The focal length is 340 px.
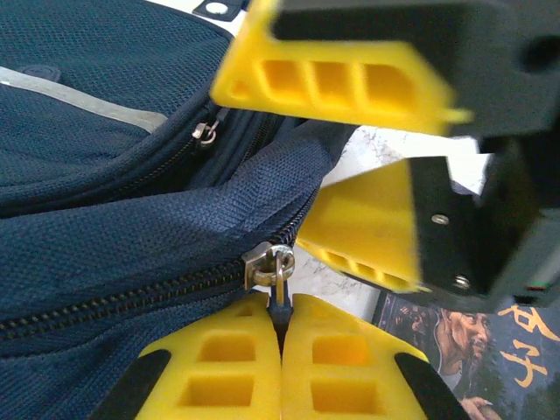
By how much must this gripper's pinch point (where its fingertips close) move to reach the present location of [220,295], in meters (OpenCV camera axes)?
(-0.018, -0.005, 0.003)

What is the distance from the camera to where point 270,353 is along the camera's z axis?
0.064 m

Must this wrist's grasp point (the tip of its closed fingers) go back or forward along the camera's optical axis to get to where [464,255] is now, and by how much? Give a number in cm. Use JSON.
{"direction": "forward", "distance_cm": 2.5}

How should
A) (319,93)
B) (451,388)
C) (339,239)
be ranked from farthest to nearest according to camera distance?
(451,388) → (339,239) → (319,93)

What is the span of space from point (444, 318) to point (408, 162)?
140 mm

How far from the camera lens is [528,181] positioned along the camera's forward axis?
78 millimetres

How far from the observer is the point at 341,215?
5.62 inches

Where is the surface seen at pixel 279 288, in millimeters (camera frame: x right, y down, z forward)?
(0, 21, 90)

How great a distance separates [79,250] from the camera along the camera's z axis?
7.7cm

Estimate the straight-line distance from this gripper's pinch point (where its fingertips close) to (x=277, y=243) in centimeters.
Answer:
2.0

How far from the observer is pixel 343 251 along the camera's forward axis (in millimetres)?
133

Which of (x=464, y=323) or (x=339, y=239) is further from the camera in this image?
(x=464, y=323)

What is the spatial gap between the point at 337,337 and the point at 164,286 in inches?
1.80

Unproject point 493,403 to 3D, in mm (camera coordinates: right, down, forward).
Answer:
(135, 122, 212)

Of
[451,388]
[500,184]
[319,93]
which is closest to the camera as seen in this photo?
[319,93]

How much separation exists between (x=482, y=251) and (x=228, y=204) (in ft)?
0.293

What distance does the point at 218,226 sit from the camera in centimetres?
8.3

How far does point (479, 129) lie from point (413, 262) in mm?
72

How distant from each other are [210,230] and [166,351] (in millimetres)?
29

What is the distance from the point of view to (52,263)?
0.074m

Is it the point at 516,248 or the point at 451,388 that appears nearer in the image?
the point at 516,248

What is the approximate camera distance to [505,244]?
0.094 meters

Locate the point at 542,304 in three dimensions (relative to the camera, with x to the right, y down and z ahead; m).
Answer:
(0.086, 0.031, 0.110)

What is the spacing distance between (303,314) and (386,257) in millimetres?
59

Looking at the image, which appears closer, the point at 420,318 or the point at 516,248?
the point at 516,248

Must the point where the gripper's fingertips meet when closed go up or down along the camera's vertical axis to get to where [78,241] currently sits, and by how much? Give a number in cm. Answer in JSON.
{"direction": "up", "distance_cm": 2.2}

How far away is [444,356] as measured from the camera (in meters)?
0.218
